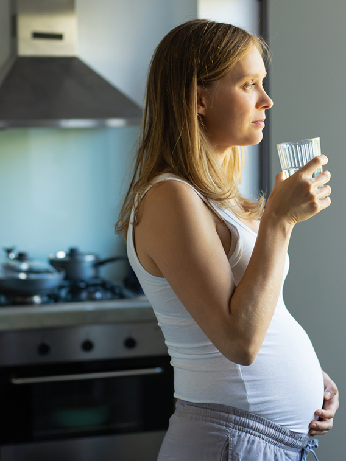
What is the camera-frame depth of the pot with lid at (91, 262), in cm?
279.9
